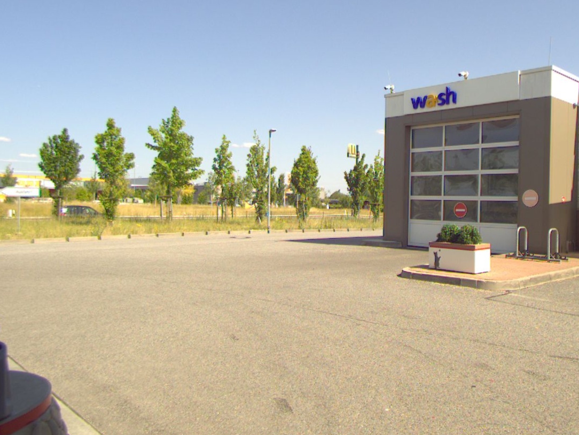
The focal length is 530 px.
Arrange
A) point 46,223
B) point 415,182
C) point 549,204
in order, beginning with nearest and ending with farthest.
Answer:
point 549,204, point 415,182, point 46,223

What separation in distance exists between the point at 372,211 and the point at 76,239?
2766cm

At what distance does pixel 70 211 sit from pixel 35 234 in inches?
575

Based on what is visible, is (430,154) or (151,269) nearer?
(151,269)

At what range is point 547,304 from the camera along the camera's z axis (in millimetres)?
7150

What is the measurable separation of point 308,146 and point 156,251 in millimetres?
30508

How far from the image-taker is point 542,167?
12.3m

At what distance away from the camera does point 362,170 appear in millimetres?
46246

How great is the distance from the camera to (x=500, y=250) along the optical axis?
12.0 metres

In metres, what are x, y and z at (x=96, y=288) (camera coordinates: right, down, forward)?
(-2.99, 1.05, 8.44)

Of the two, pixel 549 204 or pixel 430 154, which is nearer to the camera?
pixel 549 204

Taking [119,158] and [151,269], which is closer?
[151,269]

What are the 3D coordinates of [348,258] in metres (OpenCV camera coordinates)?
(1.32, 0.88, 11.65)

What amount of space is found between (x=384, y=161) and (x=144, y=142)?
18091mm

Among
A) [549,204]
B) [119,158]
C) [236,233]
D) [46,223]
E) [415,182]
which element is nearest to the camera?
[549,204]

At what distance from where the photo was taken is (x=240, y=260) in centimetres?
1165

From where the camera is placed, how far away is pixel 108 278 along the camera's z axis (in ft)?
30.7

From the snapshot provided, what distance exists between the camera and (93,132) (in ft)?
87.4

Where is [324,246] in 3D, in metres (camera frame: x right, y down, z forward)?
(0.96, 0.76, 14.34)

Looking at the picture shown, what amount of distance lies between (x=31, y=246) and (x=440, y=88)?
12096 mm

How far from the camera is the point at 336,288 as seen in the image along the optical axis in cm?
821

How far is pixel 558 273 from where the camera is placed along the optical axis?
9.43 m

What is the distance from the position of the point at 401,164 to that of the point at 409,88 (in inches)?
85.4
